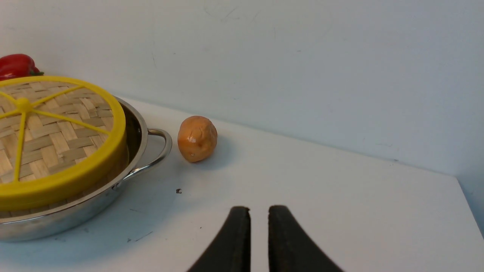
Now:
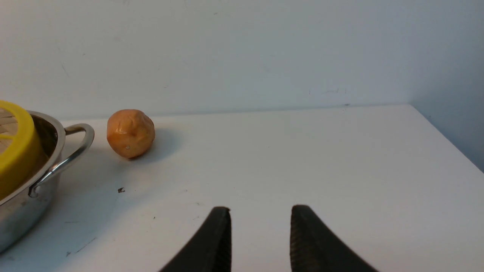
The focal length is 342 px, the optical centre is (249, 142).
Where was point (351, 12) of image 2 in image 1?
[427, 83]
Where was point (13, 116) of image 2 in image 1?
[110, 109]
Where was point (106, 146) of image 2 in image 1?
[173, 141]
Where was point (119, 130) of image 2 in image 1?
[190, 138]
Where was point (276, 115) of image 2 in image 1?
[326, 151]
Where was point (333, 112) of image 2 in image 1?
[379, 164]
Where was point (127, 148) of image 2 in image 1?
[192, 155]
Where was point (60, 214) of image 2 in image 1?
[128, 200]
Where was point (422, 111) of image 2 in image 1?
[466, 186]
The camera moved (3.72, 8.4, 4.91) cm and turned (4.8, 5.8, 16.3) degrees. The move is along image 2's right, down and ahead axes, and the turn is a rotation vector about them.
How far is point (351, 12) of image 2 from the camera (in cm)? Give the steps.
Match in image 1: (427, 83)
Lens distortion: small
Without the rotation = (427, 83) rotated by (-4.8, -5.8, -16.3) degrees = (365, 74)
Parallax in y = 74 - 12 = 62 px
Pixels from centre = 74 - 142 = -68 px
Depth = (focal length * move down - pixels from centre * move ahead) / parallax = (342 * 8.4 - (-68) * 4.91) / 62 = (2872.8 - (-333.88)) / 62 = 3206.68 / 62 = 51.7 cm
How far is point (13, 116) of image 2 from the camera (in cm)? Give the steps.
Match in image 1: (110, 109)
Lens distortion: small
Without the rotation = (110, 109) rotated by (-4.8, -5.8, -16.3) degrees = (68, 184)
Parallax in y = 184 - 116 = 68 px
Pixels from centre = 184 - 142 = 42 px
Depth = (focal length * move down - pixels from centre * move ahead) / parallax = (342 * 8.4 - 42 * 4.91) / 68 = (2872.8 - 206.22) / 68 = 2666.58 / 68 = 39.2 cm
